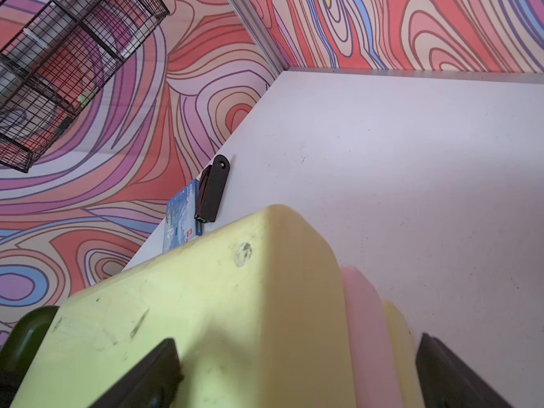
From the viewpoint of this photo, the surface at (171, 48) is 66cm away.
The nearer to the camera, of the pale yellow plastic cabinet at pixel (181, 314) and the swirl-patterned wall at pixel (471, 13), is the pale yellow plastic cabinet.
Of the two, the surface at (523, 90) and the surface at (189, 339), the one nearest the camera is the surface at (189, 339).
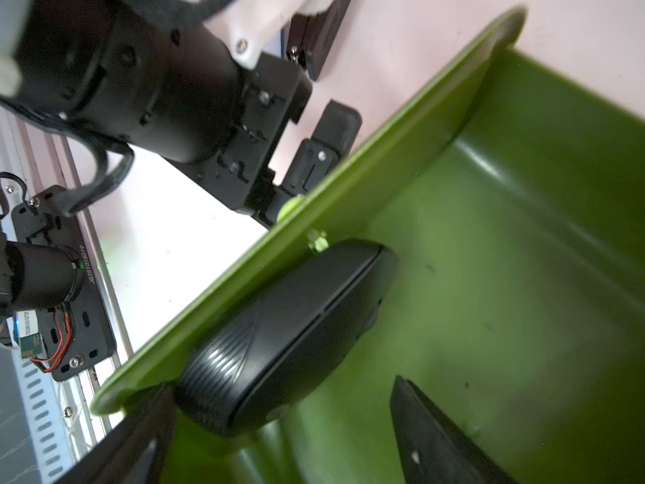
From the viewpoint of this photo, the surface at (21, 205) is 27cm away.
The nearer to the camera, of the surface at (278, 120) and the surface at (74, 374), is the surface at (278, 120).
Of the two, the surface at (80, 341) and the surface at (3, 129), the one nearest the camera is the surface at (80, 341).
